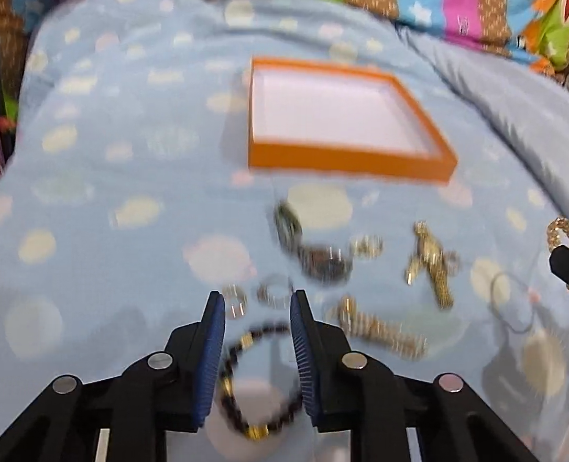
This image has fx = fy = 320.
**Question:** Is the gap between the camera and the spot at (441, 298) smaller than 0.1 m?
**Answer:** No.

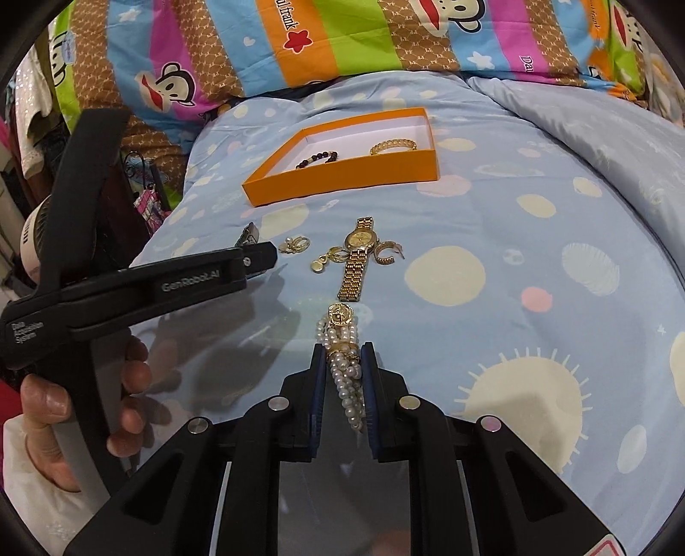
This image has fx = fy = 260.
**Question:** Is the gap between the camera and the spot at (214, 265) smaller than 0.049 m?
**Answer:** No.

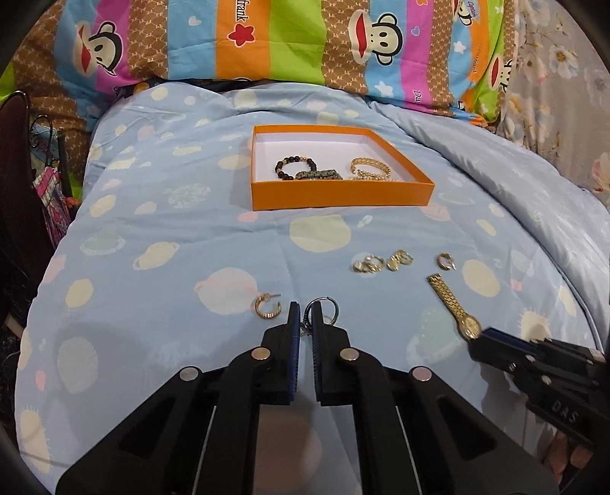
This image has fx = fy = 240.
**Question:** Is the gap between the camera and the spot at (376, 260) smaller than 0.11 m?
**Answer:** No.

